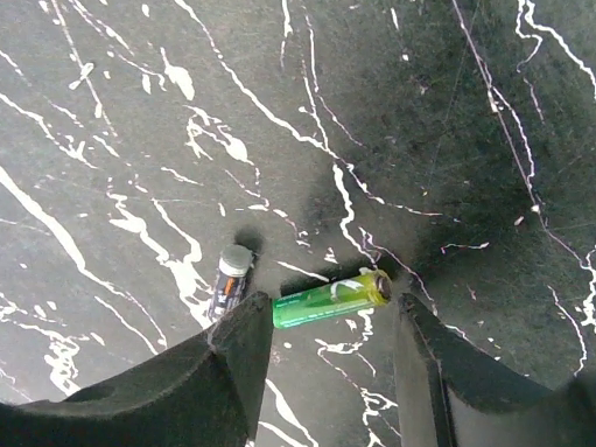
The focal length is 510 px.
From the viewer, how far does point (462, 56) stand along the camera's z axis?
10.5cm

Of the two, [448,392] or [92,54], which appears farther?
[92,54]

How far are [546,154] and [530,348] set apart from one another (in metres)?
0.067

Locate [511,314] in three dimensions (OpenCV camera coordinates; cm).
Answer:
(6.3, 2.7, 14.1)

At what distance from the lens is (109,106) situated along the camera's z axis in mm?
150

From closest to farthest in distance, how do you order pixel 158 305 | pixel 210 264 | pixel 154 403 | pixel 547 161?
pixel 154 403, pixel 547 161, pixel 210 264, pixel 158 305

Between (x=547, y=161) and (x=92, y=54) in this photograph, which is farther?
(x=92, y=54)

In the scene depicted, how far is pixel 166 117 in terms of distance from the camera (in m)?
0.144

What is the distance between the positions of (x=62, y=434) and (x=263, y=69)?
0.097 metres

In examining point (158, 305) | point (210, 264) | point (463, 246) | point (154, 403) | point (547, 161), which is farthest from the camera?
point (158, 305)

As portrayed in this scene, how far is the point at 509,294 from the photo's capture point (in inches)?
5.40

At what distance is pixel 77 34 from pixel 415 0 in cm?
8.8

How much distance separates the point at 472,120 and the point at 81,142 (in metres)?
0.117

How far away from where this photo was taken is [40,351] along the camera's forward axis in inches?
10.50

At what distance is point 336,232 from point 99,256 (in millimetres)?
98

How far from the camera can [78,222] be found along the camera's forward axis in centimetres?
18.8

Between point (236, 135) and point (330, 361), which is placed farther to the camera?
point (330, 361)

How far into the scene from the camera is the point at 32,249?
21.0cm

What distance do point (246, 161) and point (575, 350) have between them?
0.111 metres

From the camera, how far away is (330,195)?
140 mm

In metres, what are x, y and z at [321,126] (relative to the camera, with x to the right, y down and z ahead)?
(0.006, -0.024, 0.128)

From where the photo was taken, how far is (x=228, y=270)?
0.159 meters

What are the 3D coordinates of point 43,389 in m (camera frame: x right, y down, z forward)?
(-0.142, 0.093, 0.296)
